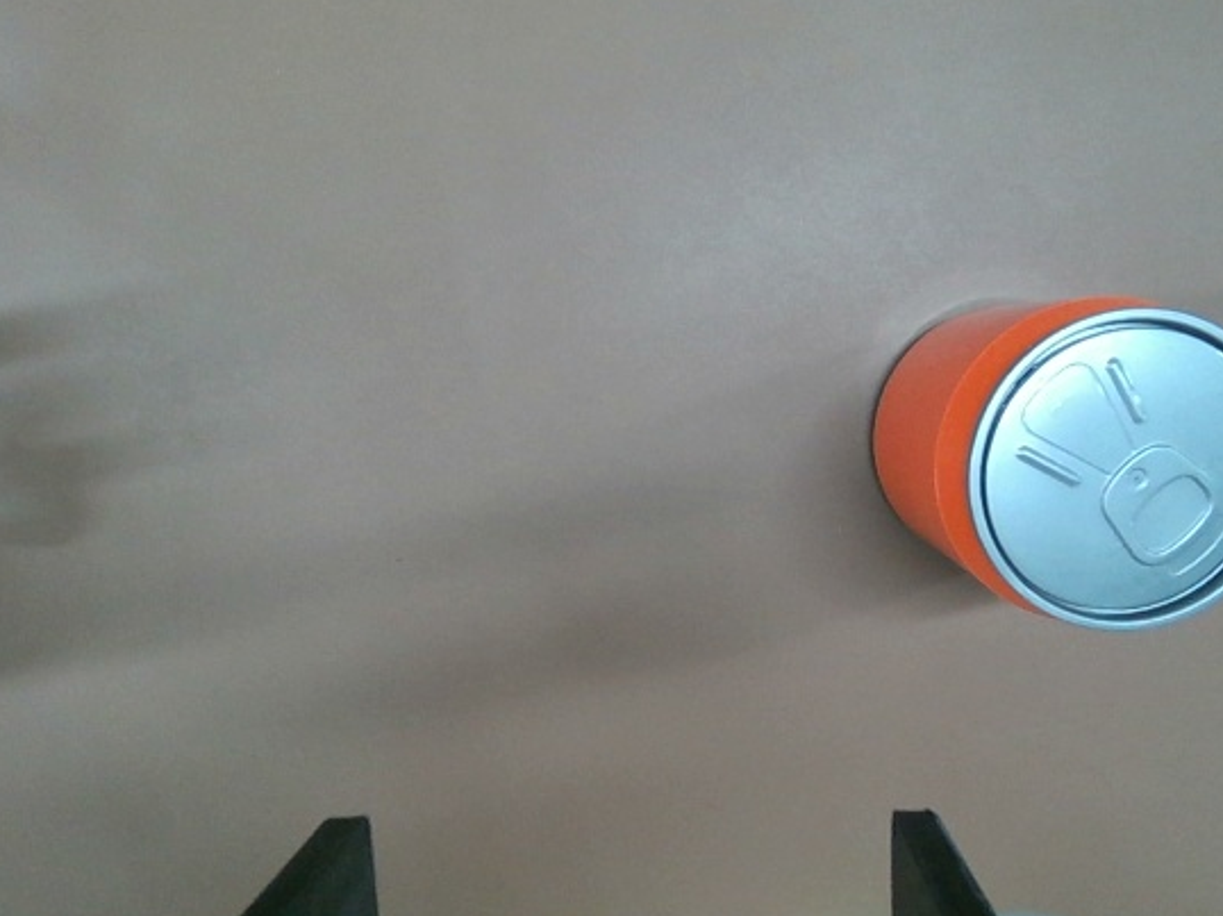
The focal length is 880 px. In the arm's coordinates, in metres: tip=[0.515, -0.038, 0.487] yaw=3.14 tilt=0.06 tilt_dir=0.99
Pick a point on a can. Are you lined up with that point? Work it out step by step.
Can: pixel (1087, 451)
Going straight down, the gripper lands at: (693, 475)
Offset right in the image ≈ 0.204 m
Offset up in the image ≈ 0.037 m
Image right, in the arm's axes = (cos(yaw), sin(yaw)) = (cos(3.14), sin(3.14)) = (-1.000, 0.002)
Image up, in the arm's axes = (-sin(yaw), cos(yaw)) = (-0.002, -1.000)
Move = offset right × image right + offset up × image up = 0.204 × (-1.000, 0.002) + 0.037 × (-0.002, -1.000) = (-0.204, -0.037) m
New position = tip + move = (0.515, -0.038) + (-0.204, -0.037) = (0.311, -0.075) m
Length of the move = √((-0.204)² + (-0.037)²) = 0.207 m
Lined up (within 0.02 m)? 0.207 ≥ 0.02, so no
